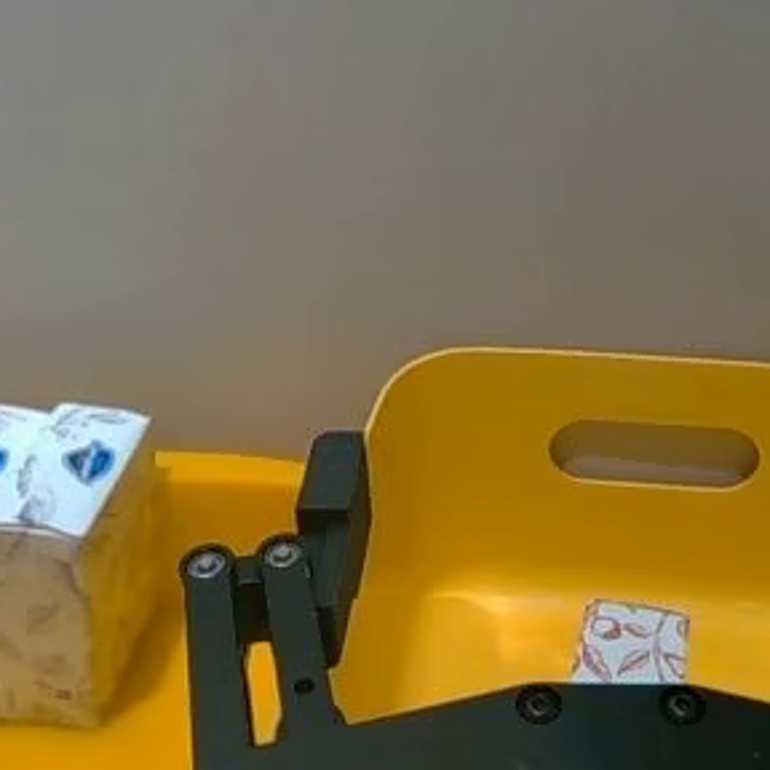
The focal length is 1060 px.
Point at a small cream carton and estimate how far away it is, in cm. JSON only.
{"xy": [70, 562], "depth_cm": 32.9}
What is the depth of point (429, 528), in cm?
41.9
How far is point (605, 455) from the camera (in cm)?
41.6
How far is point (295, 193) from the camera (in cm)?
36.5
